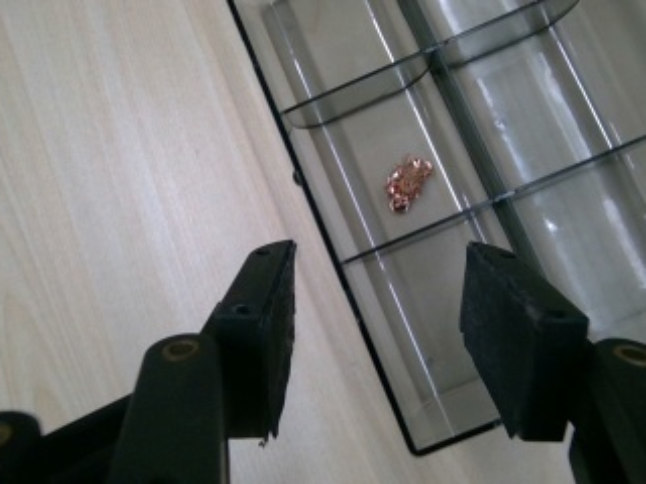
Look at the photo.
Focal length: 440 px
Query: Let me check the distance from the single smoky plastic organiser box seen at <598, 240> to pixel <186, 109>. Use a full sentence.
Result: The distance of the single smoky plastic organiser box seen at <598, 240> from pixel <186, 109> is about 177 mm.
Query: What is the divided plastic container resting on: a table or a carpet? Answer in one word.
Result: Table
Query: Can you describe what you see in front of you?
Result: A transparent, smoky plastic organiser with several compartments sits on a light wood-grain surface. One compartment holds a small, shiny copper-coloured clump that looks like a chain or bits of metal, and the other compartments in view look empty. My two black gripper fingers reach in from the lower part of the view.
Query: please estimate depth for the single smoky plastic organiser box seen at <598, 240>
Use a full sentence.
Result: Seen from the camera, the single smoky plastic organiser box seen at <598, 240> lies at a depth of 164 mm.
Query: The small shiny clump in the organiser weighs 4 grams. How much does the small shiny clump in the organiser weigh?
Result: It weighs 4 grams.
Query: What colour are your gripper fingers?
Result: My gripper fingers are black.
